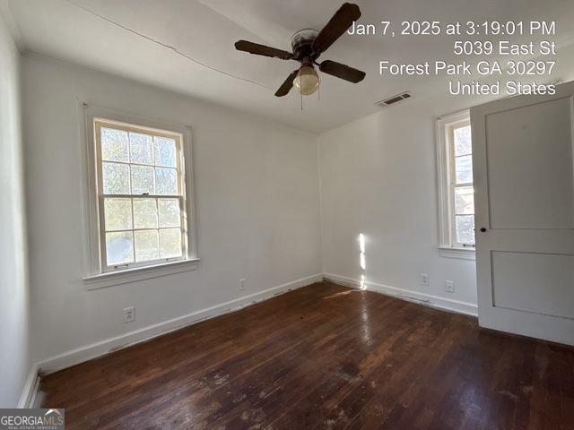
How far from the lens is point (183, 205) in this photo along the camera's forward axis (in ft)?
8.93

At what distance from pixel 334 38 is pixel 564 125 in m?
2.09

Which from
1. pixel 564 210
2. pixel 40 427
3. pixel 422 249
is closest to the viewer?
pixel 40 427

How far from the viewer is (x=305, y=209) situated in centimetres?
405

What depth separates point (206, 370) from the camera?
1932 mm

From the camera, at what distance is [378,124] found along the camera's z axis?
3.40 meters

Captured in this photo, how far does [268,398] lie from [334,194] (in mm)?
3029

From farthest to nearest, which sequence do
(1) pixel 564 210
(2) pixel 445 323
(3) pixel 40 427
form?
(2) pixel 445 323, (1) pixel 564 210, (3) pixel 40 427

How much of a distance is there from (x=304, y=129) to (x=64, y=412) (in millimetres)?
3964

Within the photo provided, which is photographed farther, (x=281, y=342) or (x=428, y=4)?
(x=281, y=342)

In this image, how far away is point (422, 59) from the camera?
2.25m

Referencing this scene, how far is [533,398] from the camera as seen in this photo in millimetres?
1535

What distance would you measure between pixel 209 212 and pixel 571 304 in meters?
3.50

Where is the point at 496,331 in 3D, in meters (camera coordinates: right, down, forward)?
(2.01, 1.12, 2.35)

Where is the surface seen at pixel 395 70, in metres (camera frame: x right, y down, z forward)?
(1.07, -1.42, 2.40)

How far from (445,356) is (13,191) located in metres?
3.36

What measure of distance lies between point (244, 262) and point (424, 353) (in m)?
2.15

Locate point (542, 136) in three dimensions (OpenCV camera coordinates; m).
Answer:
(2.21, -0.68, 2.11)

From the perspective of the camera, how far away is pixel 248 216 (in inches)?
130

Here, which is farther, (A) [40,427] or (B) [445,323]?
(B) [445,323]

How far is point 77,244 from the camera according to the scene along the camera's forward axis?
209 centimetres

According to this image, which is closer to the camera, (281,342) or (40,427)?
(40,427)

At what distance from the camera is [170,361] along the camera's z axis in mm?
2066
